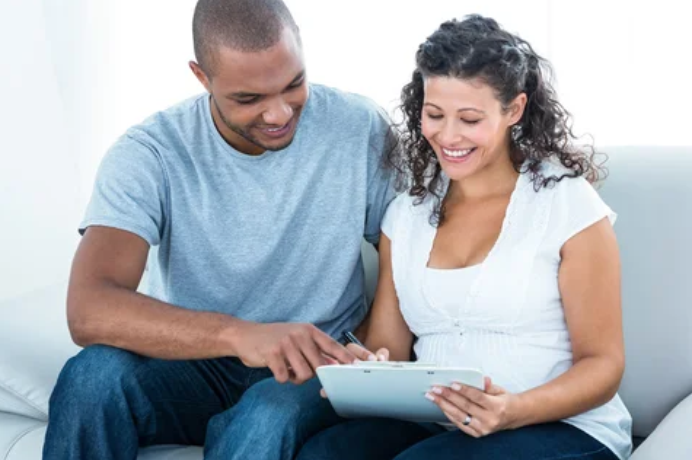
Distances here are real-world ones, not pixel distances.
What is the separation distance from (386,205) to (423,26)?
95 cm

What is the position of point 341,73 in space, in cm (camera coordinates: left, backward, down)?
(1, -303, -42)

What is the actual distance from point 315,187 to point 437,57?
364 mm

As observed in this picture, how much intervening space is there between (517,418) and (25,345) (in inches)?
39.5

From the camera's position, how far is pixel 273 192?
2.05 meters

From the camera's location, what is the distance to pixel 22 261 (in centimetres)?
341

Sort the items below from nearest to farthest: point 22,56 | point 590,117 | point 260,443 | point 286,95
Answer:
point 260,443
point 286,95
point 590,117
point 22,56

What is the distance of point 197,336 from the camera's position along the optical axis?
1.82m

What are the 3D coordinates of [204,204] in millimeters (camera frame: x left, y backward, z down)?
(255, -2034, -46)

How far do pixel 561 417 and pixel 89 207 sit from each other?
0.90 metres

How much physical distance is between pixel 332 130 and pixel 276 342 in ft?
1.67

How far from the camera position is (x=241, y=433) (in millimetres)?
1693

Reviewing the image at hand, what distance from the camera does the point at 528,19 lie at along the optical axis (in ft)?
9.02

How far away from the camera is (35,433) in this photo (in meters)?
2.05

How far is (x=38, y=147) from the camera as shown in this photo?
3400mm

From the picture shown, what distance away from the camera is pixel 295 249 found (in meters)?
2.05

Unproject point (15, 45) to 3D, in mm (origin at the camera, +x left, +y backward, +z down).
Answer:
(969, -3310, -540)

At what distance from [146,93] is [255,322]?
64.2 inches

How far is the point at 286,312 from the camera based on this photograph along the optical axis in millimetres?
2053

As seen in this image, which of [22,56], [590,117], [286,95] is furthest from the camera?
[22,56]

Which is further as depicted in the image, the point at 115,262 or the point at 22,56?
the point at 22,56

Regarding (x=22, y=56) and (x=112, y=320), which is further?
(x=22, y=56)
